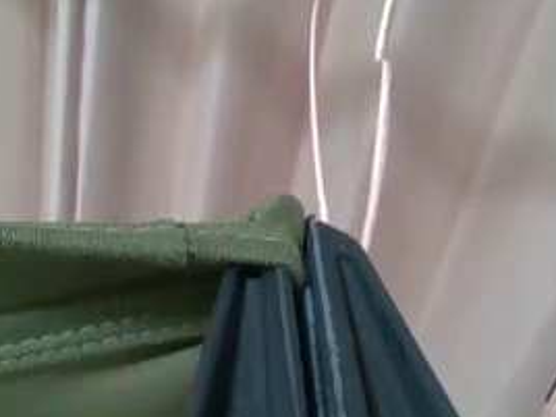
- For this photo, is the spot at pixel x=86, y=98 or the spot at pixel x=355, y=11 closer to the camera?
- The spot at pixel x=355, y=11
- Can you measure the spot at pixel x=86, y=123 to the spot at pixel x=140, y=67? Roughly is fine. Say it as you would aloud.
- Eleven centimetres
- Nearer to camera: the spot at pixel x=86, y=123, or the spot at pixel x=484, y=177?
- The spot at pixel x=484, y=177
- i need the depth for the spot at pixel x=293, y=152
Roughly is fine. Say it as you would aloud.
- Seventy-four centimetres
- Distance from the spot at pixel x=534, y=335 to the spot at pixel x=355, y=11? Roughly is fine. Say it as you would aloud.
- Thirty-nine centimetres
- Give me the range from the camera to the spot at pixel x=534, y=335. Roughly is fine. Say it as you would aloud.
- Seventy-three centimetres
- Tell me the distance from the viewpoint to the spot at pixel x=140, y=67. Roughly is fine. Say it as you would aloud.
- Seventy-five centimetres
